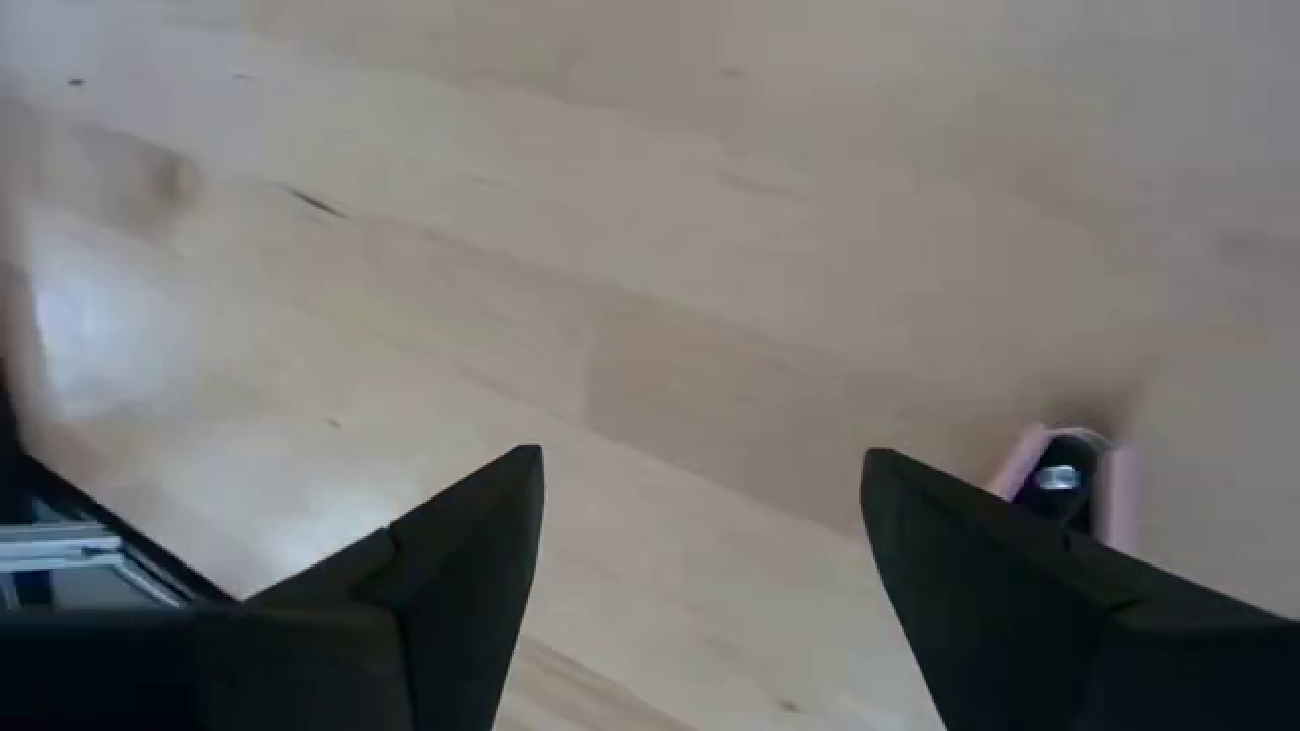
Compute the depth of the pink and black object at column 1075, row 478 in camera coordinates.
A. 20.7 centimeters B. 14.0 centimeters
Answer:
B
